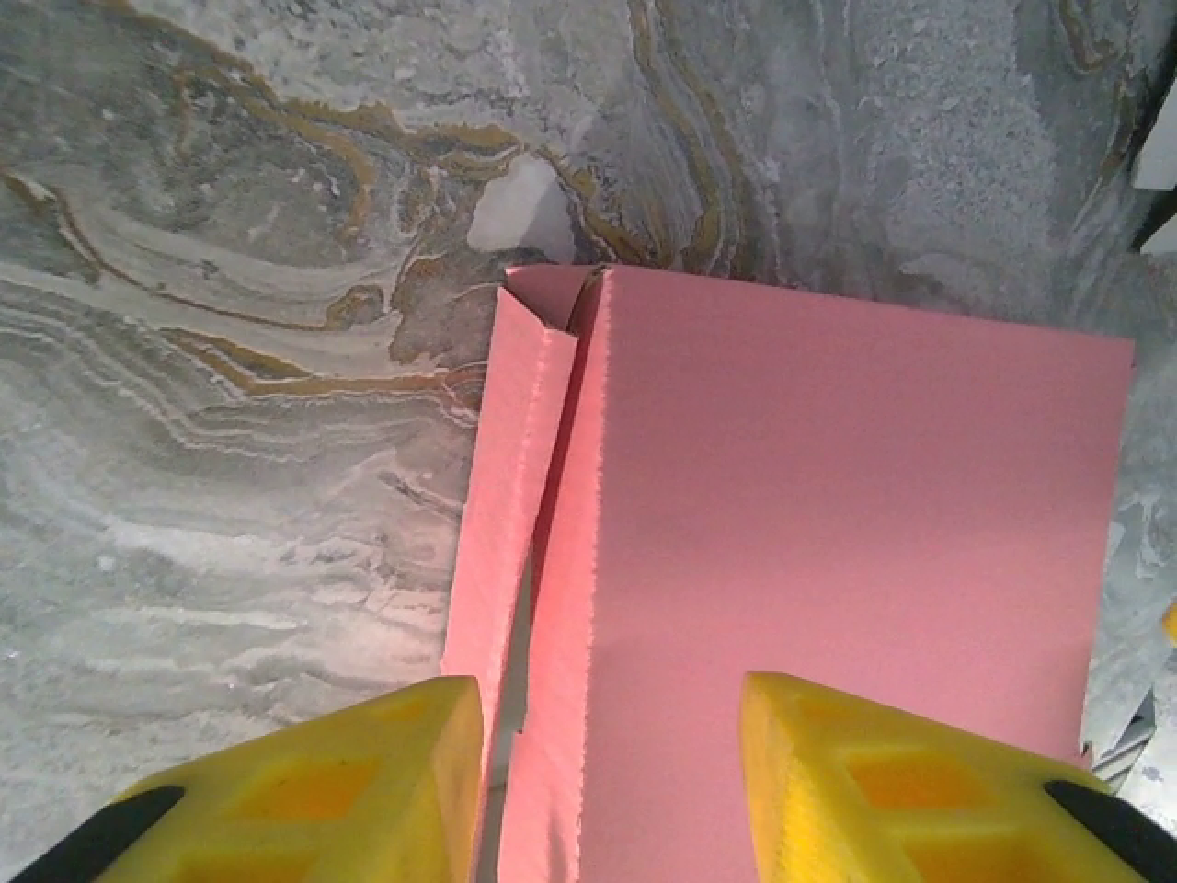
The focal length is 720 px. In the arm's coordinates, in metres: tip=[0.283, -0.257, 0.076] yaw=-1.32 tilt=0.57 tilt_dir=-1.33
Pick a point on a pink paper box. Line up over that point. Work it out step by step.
Pink paper box: at (848, 495)
Going straight down, the gripper lands at: (480, 563)
Gap right in the image ≈ 0.075 m
Gap up in the image ≈ -0.004 m
Image right, in the arm's axes = (cos(yaw), sin(yaw)) = (cos(-1.32), sin(-1.32)) = (0.248, -0.969)
Image up, in the arm's axes = (-sin(yaw), cos(yaw)) = (0.969, 0.248)
Move = gap right × image right + gap up × image up = 0.075 × (0.248, -0.969) + (-0.004) × (0.969, 0.248) = (0.015, -0.074) m
Target = tip + move = (0.283, -0.257) + (0.015, -0.074) = (0.298, -0.331) m
Length of the move = √(0.015² + (-0.074)²) = 0.076 m
Lined up to begin with (within 0.02 m)? 0.076 ≥ 0.02, so no
